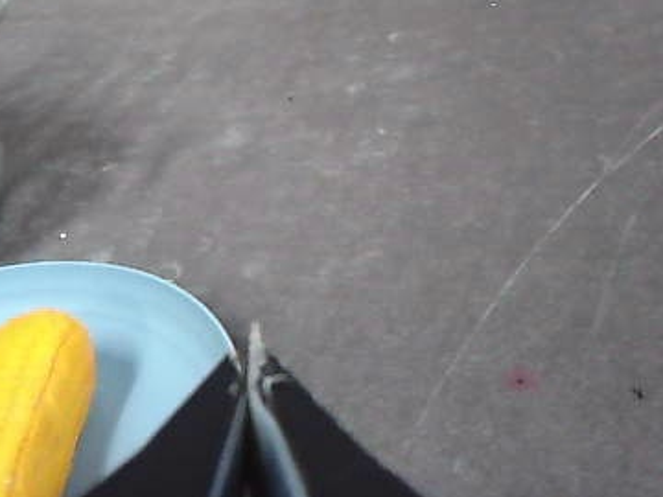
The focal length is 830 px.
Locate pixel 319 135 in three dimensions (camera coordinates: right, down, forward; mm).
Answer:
(-7, -65, 478)

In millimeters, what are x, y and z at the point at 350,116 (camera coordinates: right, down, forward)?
(11, -78, 491)

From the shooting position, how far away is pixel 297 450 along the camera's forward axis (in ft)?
0.318

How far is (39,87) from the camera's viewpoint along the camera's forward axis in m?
0.595

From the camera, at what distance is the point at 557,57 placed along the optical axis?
521 mm

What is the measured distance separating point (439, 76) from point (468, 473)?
309mm

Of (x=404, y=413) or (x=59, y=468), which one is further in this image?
(x=404, y=413)

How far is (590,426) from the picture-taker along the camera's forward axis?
0.283 m

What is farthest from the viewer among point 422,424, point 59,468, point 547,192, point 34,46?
point 34,46

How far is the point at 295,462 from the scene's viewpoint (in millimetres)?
94

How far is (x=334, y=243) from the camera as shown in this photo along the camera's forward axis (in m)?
0.385

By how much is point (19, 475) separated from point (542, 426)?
167 mm

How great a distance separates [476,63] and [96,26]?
0.342 m

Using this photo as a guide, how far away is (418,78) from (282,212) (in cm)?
16.4

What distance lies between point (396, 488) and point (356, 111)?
421 mm

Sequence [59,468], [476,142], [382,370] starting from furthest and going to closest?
[476,142], [382,370], [59,468]

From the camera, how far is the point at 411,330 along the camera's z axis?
0.330 meters

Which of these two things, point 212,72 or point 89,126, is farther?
point 212,72

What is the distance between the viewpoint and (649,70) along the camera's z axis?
0.491m

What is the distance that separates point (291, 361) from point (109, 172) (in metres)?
0.205

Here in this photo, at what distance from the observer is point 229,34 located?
638 millimetres

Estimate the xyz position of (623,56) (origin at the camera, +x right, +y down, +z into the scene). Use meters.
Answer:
(0.173, -0.115, 0.512)

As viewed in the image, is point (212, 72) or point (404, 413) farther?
point (212, 72)
